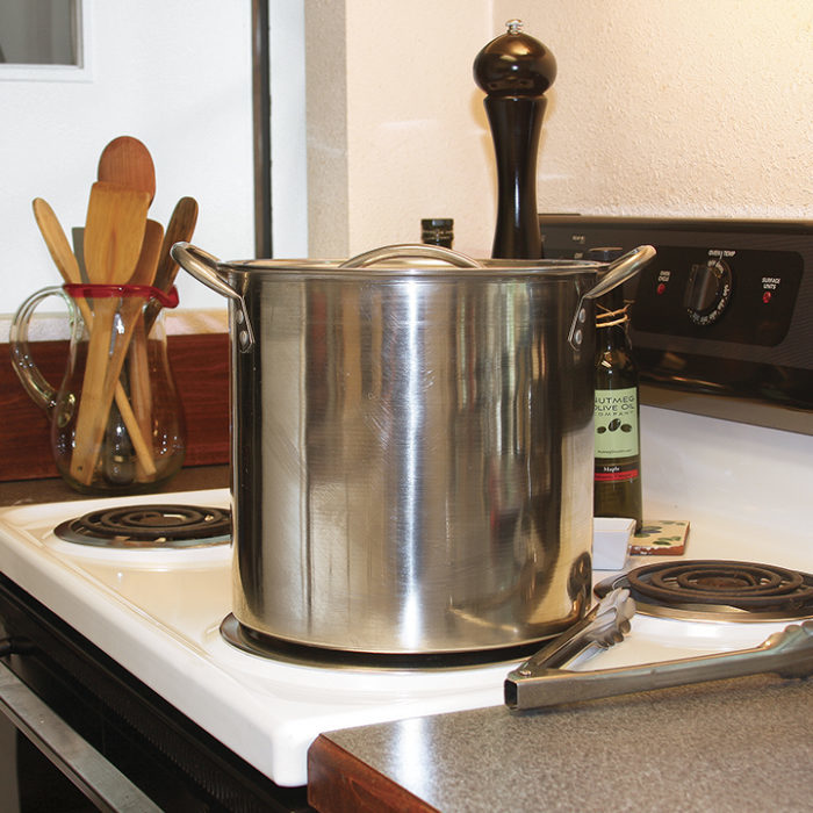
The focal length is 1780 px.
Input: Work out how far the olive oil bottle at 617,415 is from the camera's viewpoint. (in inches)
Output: Looks like 60.8 in.
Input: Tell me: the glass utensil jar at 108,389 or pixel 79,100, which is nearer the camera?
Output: The glass utensil jar at 108,389, it seems.
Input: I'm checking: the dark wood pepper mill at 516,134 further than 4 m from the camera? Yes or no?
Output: no
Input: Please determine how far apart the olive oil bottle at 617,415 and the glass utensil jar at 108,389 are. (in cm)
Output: Close to 51.5 cm.
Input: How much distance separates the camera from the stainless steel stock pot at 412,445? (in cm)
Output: I'd say 119.5 cm.
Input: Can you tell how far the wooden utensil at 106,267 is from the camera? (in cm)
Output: 175.1 cm, roughly.
